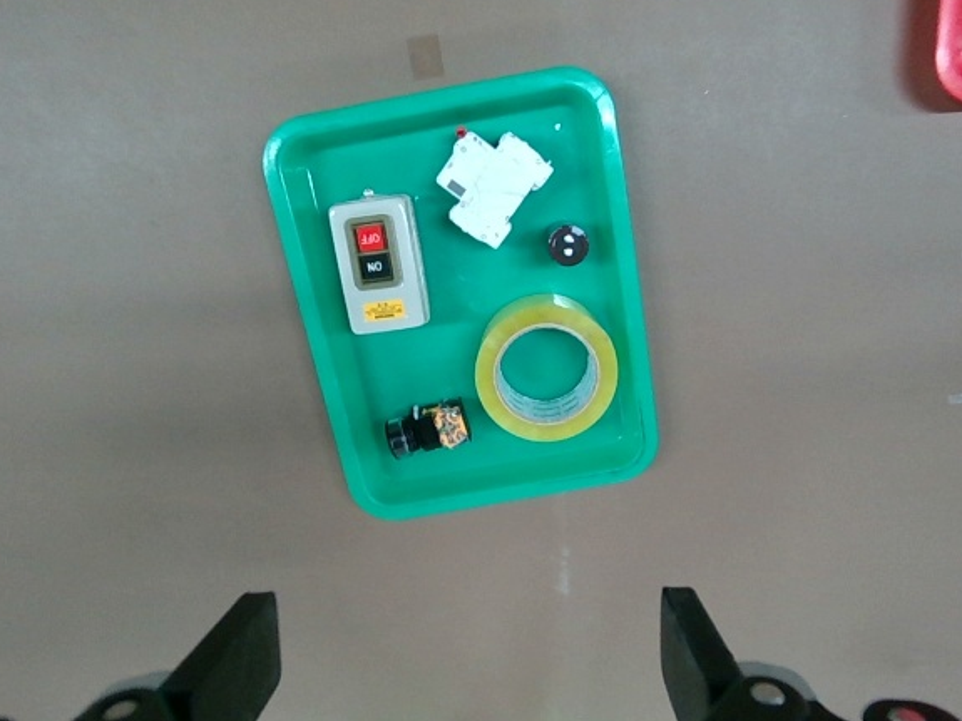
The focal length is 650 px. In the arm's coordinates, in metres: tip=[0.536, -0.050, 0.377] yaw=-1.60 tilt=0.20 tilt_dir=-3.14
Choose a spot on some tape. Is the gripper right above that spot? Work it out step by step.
Tape: pixel (546, 425)
Going straight down, the gripper lands at: (497, 300)
Gap right in the image ≈ 0.037 m
Gap up in the image ≈ -0.093 m
Image right, in the arm's axes = (cos(yaw), sin(yaw)) = (cos(-1.60), sin(-1.60)) = (-0.029, -1.000)
Image up, in the arm's axes = (-sin(yaw), cos(yaw)) = (1.000, -0.029)
Move = gap right × image right + gap up × image up = 0.037 × (-0.029, -1.000) + (-0.093) × (1.000, -0.029) = (-0.094, -0.034) m
Target = tip + move = (0.536, -0.050) + (-0.094, -0.034) = (0.442, -0.084) m
Distance to move = √((-0.094)² + (-0.034)²) = 0.100 m
Lined up (within 0.02 m)? 0.100 ≥ 0.02, so no
